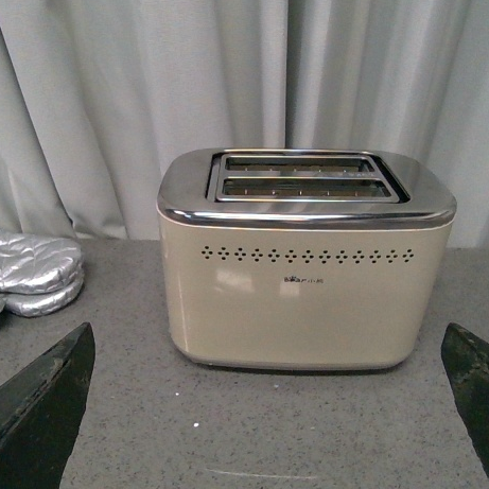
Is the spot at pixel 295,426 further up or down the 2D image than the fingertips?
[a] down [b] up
[a] down

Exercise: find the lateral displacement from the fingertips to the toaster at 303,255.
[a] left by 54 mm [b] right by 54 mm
[b] right by 54 mm

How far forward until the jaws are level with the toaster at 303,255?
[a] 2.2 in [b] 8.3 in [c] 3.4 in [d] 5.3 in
[b] 8.3 in

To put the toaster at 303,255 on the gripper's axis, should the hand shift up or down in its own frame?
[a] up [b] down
[b] down

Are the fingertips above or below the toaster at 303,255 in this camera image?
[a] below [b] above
[a] below

